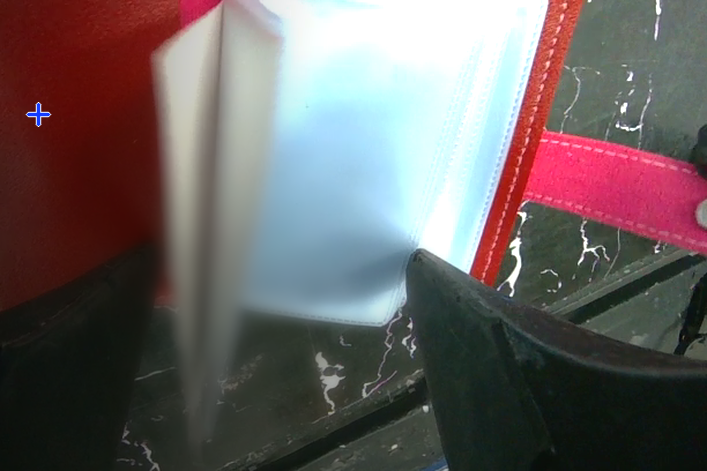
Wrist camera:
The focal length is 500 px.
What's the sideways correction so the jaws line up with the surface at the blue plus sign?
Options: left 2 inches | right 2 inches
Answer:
left 2 inches
